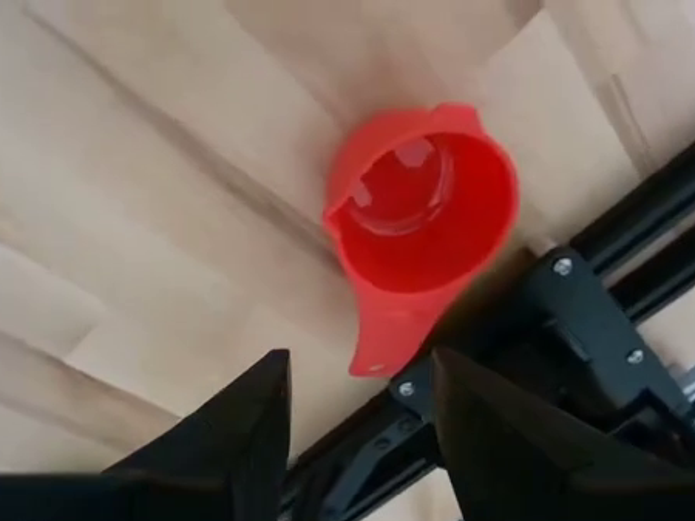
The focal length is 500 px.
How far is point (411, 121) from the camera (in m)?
0.198
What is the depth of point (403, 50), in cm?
21.1
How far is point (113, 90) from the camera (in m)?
0.195
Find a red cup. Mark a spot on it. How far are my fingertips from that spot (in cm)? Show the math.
Where the fingertips would meet: at (364, 364), depth ≈ 10.9 cm
Red cup: at (423, 183), depth ≈ 22.8 cm
Ahead = object depth − fingertip depth = 22.8 − 10.9 = 11.9 cm
Right of the fingertips ≈ 3.9 cm
Down from the fingertips ≈ -6.3 cm
Straight-line distance = √(ahead² + right² + down²) = √(11.9² + 3.9² + (-6.3)²) = 14.0 cm
